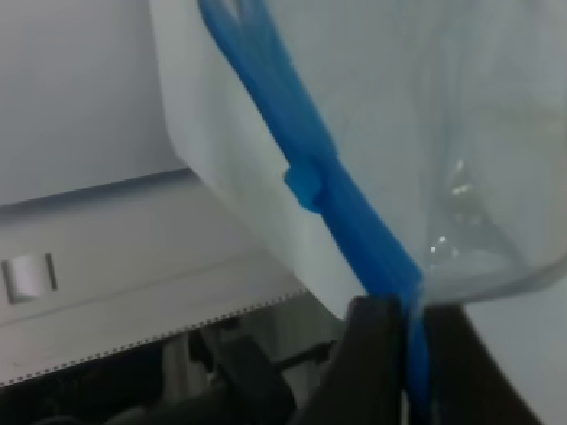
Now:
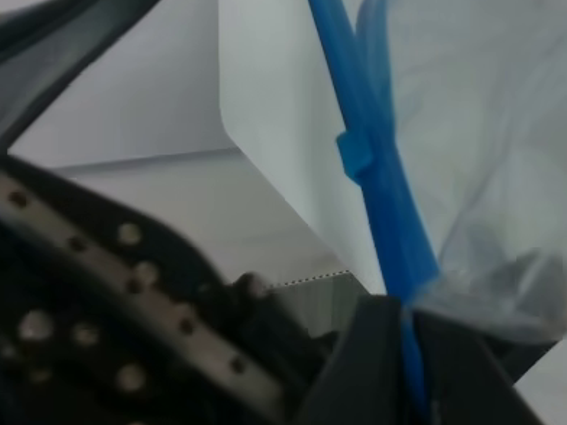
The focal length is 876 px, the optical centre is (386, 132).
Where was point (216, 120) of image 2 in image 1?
[165, 142]
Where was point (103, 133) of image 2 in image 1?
[54, 166]
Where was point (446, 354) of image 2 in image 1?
on the gripper
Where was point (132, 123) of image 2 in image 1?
[82, 153]
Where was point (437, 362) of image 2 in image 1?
on the gripper
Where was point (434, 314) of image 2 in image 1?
on the gripper
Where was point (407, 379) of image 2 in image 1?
on the gripper
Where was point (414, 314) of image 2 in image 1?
on the gripper
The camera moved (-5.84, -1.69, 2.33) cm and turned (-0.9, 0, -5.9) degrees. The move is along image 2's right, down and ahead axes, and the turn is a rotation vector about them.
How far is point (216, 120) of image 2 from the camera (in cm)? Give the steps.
Match in image 1: (165, 142)
Lens distortion: small
Corrected for the turn = (165, 142) rotated by (0.9, 0, 5.9) degrees = (166, 105)
Shift in x = 166 - 216 = -50 px
Pixels from centre = 166 - 386 = -220 px
Depth = (focal length × move right - pixels from centre × move ahead) / shift = (876 × (-5.84) - (-220) × 2.33) / (-50) = (-5115.84 - (-512.6)) / (-50) = -4603.24 / (-50) = 92.1 cm
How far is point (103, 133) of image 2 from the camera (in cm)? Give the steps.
Match in image 1: (54, 166)
Lens distortion: small
Corrected for the turn = (54, 166) rotated by (0.9, 0, 5.9) degrees = (53, 118)
Shift in x = 53 - 103 = -50 px
Pixels from centre = 53 - 386 = -333 px
Depth = (focal length × move right - pixels from centre × move ahead) / shift = (876 × (-5.84) - (-333) × 2.33) / (-50) = (-5115.84 - (-775.89)) / (-50) = -4339.95 / (-50) = 86.8 cm
